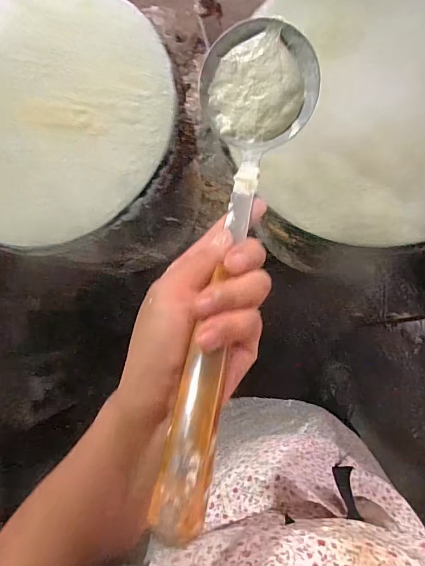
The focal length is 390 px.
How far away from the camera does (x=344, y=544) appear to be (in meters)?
0.25

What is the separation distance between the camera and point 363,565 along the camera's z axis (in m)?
0.24

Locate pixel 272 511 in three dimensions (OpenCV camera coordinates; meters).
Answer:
(0.063, 0.242, 0.416)

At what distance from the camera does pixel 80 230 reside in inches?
21.15

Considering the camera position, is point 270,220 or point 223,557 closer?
point 223,557

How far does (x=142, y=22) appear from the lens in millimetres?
550

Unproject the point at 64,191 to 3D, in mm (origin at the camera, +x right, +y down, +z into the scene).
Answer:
(-201, -125, 535)

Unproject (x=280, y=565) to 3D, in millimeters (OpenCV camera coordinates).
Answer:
(39, 164, 228)

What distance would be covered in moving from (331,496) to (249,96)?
0.40 meters

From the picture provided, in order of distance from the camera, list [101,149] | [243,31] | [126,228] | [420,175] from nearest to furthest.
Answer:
[243,31] < [420,175] < [101,149] < [126,228]

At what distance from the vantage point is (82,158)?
1.736 feet

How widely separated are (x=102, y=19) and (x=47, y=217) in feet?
0.94

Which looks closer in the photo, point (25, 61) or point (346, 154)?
point (346, 154)

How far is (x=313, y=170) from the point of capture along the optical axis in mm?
484

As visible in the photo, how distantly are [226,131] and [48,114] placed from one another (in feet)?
1.04

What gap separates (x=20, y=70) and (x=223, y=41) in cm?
35.8

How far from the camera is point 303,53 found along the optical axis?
31.0 cm

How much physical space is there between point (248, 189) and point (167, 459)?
7.54 inches

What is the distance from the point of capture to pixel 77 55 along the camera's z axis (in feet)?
1.78

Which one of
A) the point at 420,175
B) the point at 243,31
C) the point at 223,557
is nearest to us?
the point at 223,557

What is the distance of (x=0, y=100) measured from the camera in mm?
530

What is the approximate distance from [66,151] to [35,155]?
0.141ft

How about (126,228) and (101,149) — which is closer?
(101,149)
